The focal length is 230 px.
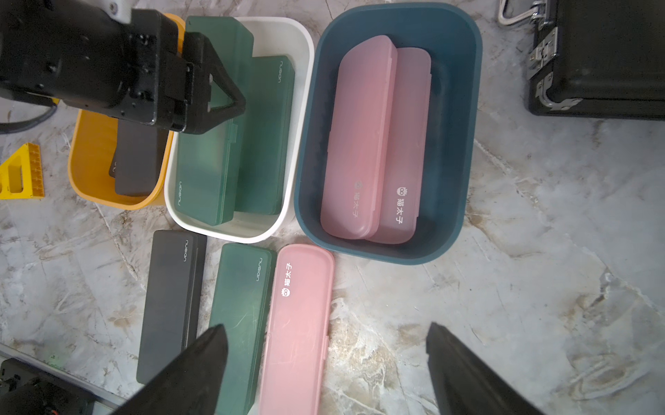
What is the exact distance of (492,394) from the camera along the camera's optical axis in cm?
6.1

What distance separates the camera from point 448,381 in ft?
0.26

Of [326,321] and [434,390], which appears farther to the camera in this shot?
[326,321]

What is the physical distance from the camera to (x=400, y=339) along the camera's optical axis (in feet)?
0.91

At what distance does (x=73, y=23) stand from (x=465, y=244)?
1.147 ft

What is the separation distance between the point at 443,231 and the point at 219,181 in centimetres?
24.3

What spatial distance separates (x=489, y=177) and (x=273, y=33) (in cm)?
30.4

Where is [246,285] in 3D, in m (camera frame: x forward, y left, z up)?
(0.296, 0.102, -0.093)

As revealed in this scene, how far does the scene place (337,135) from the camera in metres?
0.28

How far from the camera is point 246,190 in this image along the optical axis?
303mm

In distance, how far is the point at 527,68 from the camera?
0.26 meters

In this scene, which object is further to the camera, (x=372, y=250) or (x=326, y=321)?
(x=326, y=321)

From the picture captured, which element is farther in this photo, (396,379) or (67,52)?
(396,379)

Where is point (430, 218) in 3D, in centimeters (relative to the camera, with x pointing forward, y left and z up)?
(26.8, -11.8, -1.3)

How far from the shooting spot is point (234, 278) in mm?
300

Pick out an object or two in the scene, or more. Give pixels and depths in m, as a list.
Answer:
- yellow box (90, 154): 0.335 m
- black case (137, 162): 0.310 m
- blue box (464, 144): 0.218 m
- white storage box (230, 235): 0.262 m

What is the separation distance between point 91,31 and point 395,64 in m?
0.25

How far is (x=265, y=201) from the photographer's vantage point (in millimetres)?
297
